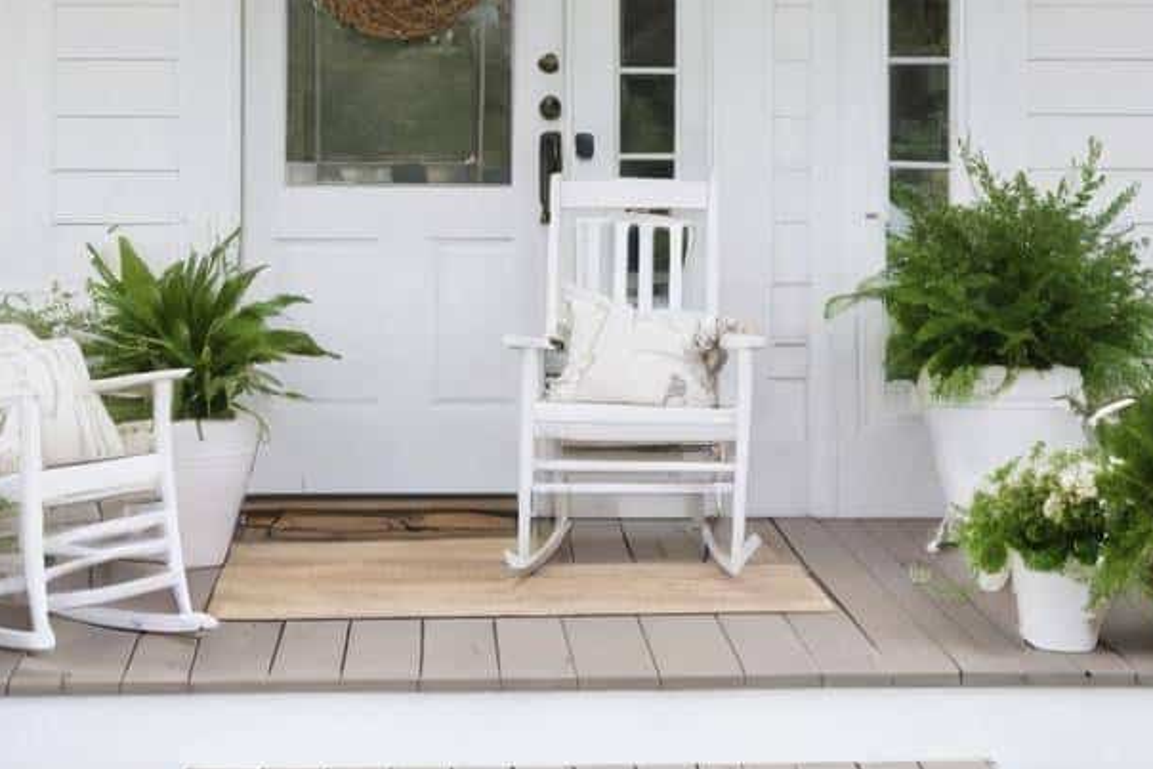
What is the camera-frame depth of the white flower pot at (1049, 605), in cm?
324.4
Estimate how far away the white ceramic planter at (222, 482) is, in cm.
398.6
